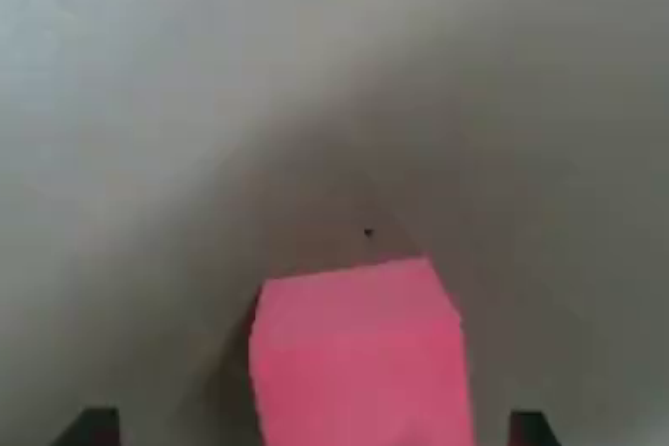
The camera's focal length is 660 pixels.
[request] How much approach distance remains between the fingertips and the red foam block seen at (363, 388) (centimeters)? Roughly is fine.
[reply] 3 cm
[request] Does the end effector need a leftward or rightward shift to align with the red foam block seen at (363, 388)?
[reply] right
